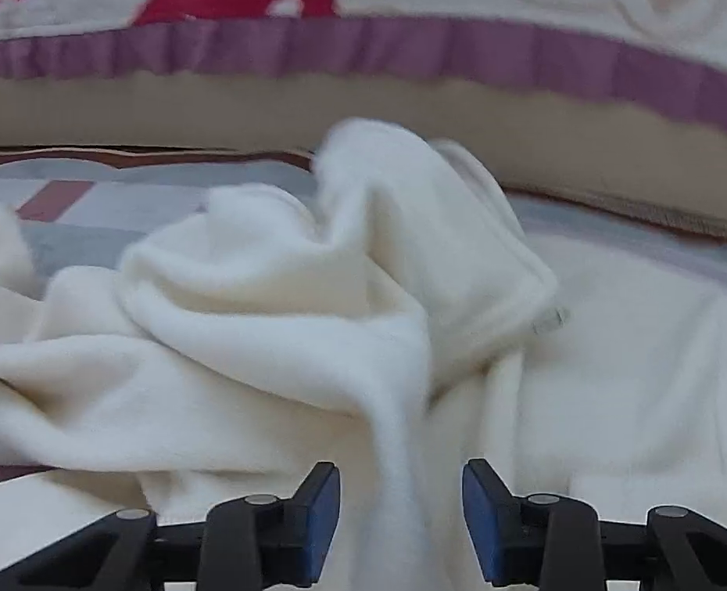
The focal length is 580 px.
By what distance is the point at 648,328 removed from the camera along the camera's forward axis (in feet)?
0.884

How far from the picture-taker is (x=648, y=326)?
0.270 metres

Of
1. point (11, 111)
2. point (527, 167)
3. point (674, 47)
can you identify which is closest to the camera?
point (674, 47)

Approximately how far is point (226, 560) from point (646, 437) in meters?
0.209

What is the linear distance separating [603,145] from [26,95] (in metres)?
0.546

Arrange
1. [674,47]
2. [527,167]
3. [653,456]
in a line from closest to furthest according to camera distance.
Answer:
1. [653,456]
2. [674,47]
3. [527,167]

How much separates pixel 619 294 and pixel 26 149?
0.602 meters

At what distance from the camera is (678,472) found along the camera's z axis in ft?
0.679

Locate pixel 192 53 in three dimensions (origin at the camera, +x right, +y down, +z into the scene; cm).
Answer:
(-13.9, -19.4, 43.0)

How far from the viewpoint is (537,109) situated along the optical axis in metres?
0.378

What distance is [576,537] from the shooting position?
76 mm

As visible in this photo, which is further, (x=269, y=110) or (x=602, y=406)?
(x=269, y=110)

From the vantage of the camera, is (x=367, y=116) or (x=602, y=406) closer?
(x=602, y=406)

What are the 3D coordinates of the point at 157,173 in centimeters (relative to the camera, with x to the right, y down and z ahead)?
(-17.7, -10.5, 47.5)

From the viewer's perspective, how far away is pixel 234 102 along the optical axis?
453 millimetres

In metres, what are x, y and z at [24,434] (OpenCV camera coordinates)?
(-0.131, 0.051, 0.194)

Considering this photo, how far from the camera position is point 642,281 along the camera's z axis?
0.957 ft

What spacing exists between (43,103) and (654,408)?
59.1 centimetres

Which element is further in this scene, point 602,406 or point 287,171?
point 287,171

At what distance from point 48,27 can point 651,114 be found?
0.512 meters

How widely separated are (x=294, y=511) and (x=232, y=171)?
0.402m

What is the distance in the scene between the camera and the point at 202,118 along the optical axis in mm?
473

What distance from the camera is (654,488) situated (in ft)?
0.669
